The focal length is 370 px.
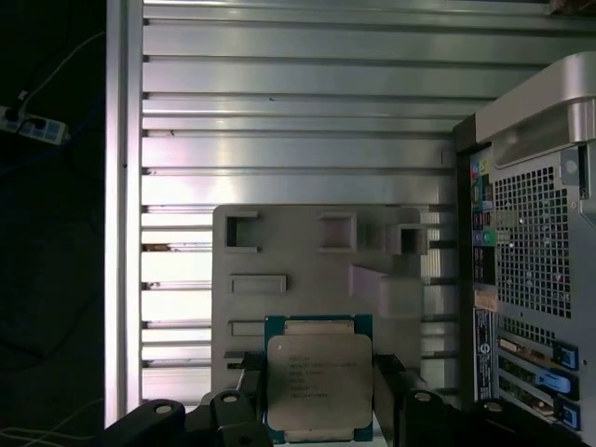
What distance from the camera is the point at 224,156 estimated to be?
38.6 centimetres

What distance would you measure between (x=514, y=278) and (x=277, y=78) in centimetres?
30.2

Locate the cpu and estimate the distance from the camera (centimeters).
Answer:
(320, 372), 14.2 centimeters

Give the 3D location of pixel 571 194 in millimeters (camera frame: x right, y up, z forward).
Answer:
(189, 23, 252)

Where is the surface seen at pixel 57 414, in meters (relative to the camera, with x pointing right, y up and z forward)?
(-0.761, -0.591, 1.151)

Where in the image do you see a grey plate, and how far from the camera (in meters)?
(298, 251), 0.381 meters

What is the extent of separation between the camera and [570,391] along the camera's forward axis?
25.3 cm

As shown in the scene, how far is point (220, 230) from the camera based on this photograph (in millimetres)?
377

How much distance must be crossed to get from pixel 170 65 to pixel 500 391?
0.477 m

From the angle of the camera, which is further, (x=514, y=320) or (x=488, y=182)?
(x=488, y=182)

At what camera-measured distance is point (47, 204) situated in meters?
1.154

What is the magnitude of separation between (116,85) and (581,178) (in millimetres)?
418

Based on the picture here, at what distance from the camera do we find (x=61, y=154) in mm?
1161

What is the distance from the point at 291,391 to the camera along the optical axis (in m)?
0.142

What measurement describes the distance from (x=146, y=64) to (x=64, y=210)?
0.974 m

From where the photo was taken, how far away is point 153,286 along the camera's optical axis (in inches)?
15.04

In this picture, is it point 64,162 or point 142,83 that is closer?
point 142,83

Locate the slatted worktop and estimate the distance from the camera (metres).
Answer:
(298, 103), 0.393 metres

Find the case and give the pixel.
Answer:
(531,279)

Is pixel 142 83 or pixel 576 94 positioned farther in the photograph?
pixel 142 83

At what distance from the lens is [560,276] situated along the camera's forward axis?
264 mm
